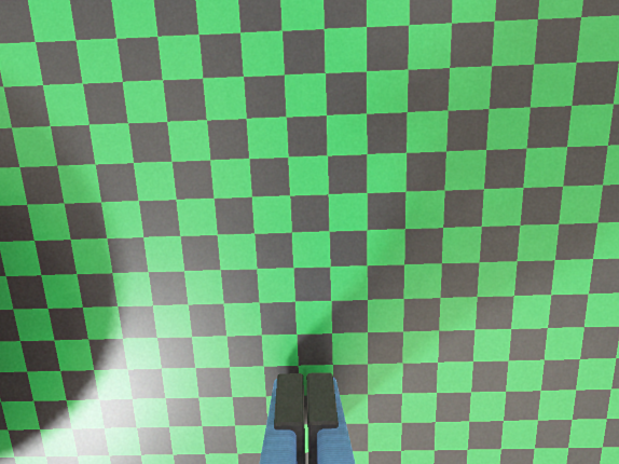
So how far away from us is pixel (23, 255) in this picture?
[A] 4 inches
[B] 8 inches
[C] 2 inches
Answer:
A
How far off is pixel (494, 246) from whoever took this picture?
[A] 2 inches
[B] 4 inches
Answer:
B
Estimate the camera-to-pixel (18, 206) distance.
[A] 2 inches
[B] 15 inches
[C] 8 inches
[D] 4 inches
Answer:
D
